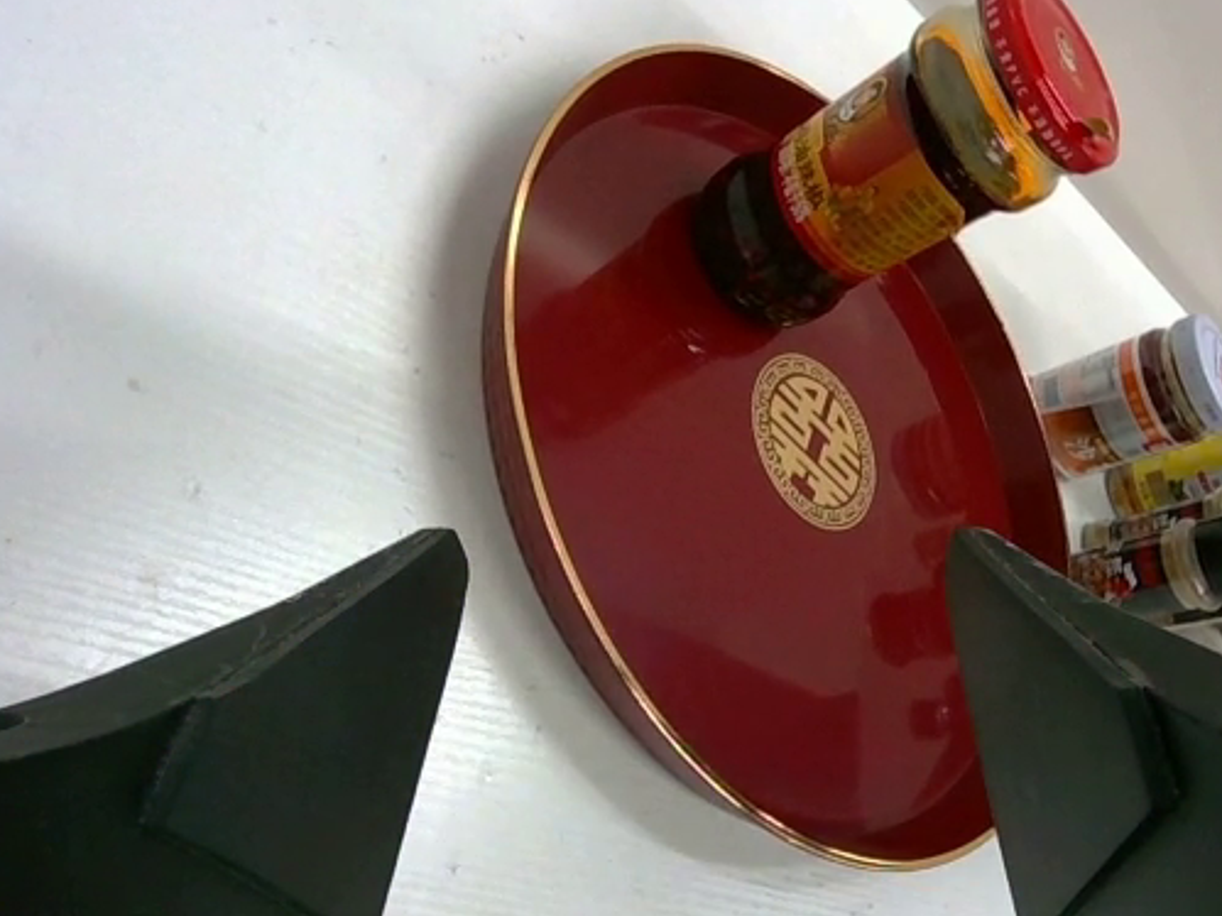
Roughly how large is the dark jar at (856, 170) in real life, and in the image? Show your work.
Real size ≈ 14.3 cm
Opposite edges: (696, 254), (1091, 48)
Size in the image = √((1091 − 696)² + (254 − 48)²) = 445 px
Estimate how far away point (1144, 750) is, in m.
0.081
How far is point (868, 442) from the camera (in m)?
0.389
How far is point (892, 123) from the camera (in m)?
0.287
